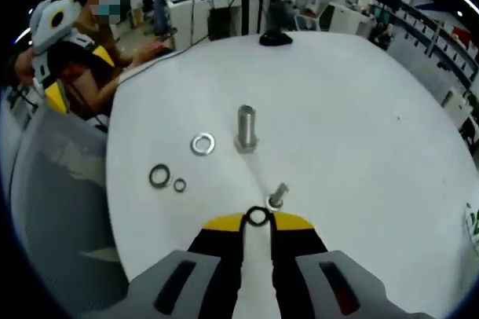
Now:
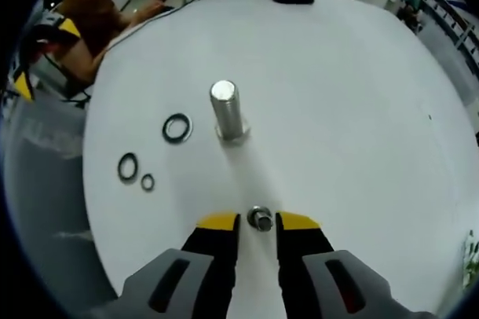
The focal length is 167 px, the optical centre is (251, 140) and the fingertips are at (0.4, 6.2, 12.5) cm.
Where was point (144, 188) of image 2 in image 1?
[177, 190]
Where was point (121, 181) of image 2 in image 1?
[152, 187]
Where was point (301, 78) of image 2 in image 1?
[290, 104]
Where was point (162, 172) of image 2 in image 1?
[192, 177]
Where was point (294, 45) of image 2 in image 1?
[283, 80]
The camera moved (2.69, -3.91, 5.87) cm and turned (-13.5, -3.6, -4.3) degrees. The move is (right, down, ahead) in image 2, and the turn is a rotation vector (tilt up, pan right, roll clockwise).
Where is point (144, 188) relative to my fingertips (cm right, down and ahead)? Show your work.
Match in image 1: (177, 190)
Lens distortion: too large to triangulate
Depth: about 14.2 cm
Right of the camera: about -11.0 cm
Down from the camera: about 5.0 cm
From the fingertips = (right, down, depth) - fingertips = (-11.0, 5.0, 14.2) - (0.4, 6.2, 12.5) = (-11.4, -1.2, 1.7) cm
If I closed now, would that point be between the fingertips? no
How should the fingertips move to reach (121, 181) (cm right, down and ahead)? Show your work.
Match in image 1: (152, 187)
Lens distortion: too large to triangulate
Depth: about 14.3 cm
Right of the camera: about -14.8 cm
Down from the camera: about 4.7 cm
From the fingertips = (right, down, depth) - fingertips = (-14.8, 4.7, 14.3) - (0.4, 6.2, 12.5) = (-15.2, -1.5, 1.8) cm
If I closed now, would that point be between the fingertips? no
